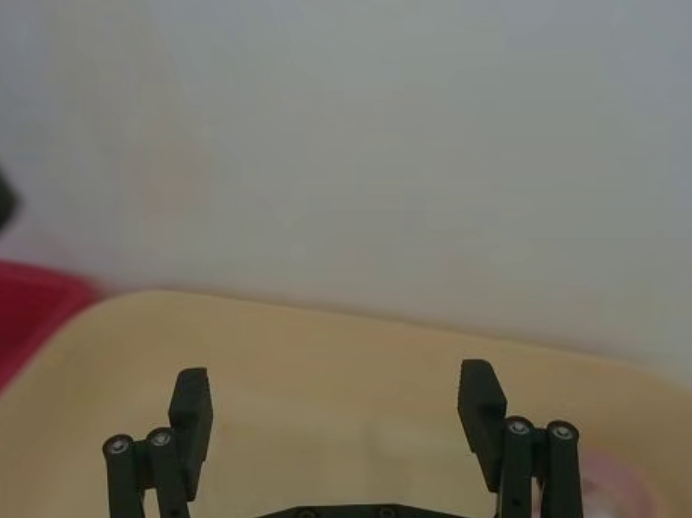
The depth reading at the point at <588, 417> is thirty-one centimetres.
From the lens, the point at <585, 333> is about thirty-two centimetres away.
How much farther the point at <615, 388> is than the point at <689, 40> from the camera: six centimetres.
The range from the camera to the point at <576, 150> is twenty-six centimetres.
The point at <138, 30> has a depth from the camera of twenty-eight centimetres.
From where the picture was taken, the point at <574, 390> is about thirty centimetres away.
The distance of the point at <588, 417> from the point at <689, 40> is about eighteen centimetres.
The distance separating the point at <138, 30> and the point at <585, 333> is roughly twenty-seven centimetres.
